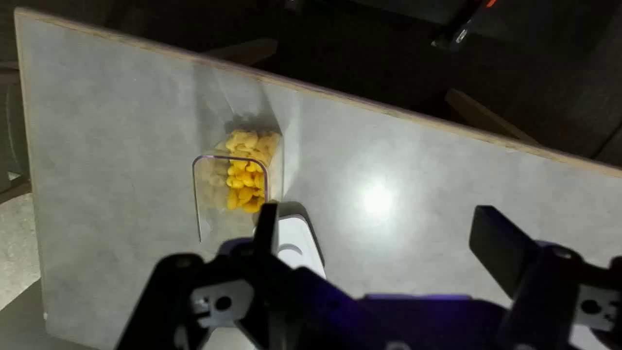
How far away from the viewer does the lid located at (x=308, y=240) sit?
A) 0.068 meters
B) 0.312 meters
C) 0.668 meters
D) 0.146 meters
C
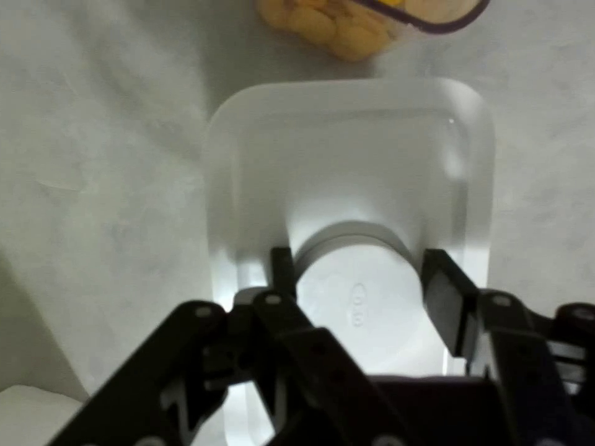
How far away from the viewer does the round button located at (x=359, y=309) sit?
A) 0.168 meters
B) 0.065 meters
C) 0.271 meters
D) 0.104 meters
A
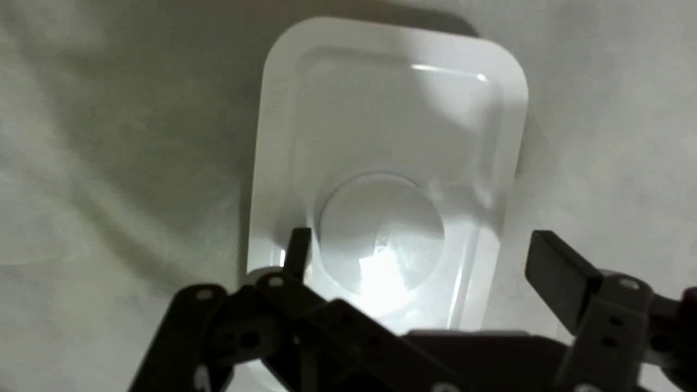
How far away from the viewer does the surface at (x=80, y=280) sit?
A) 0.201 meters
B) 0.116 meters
A
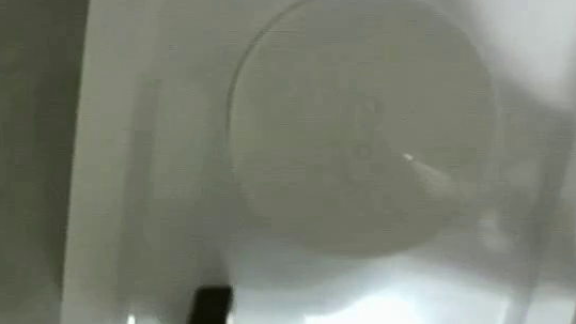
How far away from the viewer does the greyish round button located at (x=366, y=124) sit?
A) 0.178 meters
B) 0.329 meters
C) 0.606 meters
A
